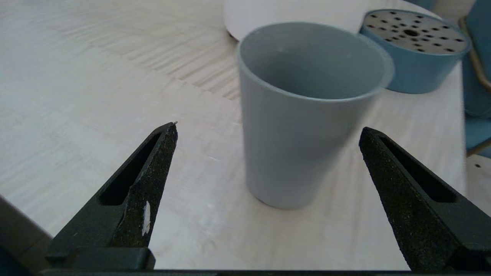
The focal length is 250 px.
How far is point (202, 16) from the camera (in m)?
0.460
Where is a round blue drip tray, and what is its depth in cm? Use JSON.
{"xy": [416, 50], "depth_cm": 27.9}
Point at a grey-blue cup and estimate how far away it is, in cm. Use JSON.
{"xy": [303, 115], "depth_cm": 11.5}
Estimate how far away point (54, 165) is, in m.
0.218
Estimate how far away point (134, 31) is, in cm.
42.4
